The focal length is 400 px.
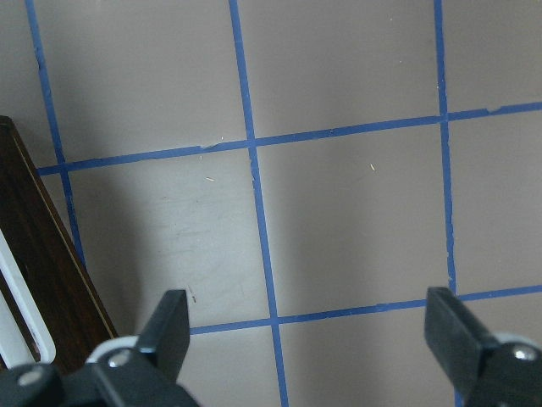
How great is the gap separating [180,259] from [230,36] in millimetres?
278

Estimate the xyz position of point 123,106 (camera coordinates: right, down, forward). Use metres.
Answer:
(-0.186, -0.115, 0.476)

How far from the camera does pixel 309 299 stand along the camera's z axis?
20.44 inches

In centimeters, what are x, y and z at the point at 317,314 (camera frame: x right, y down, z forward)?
(5.2, 14.8, 52.3)

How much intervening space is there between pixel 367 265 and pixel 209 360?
0.245 meters

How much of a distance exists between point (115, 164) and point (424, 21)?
40.7 centimetres

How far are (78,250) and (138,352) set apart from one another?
0.451m

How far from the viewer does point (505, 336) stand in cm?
52.4

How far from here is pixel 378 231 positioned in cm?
50.5

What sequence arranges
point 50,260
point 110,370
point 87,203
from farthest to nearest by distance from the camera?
point 87,203 > point 50,260 > point 110,370

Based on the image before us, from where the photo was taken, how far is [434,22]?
1.518ft

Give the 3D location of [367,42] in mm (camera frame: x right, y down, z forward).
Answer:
(105, -187, 466)

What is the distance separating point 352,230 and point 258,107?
0.193 metres

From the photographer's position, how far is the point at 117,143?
0.483m

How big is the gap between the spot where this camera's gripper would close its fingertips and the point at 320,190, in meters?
0.342

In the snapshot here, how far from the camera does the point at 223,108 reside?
0.477 meters

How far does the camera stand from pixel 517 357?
0.099 metres

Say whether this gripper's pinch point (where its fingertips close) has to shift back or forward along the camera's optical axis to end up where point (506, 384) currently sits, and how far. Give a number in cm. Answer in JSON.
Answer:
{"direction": "back", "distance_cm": 7.2}

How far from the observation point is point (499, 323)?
52.7 centimetres

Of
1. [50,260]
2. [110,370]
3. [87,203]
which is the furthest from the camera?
[87,203]

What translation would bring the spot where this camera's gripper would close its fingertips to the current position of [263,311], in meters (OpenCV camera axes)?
(-0.030, 0.105, 0.362)

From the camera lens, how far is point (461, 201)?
0.499 meters

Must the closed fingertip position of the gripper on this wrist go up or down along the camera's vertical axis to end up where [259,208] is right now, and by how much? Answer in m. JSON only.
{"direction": "up", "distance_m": 0.031}

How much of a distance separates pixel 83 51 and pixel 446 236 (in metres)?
0.498

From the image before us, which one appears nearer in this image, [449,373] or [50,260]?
[449,373]

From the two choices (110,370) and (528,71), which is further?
(528,71)

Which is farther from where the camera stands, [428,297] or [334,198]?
[334,198]
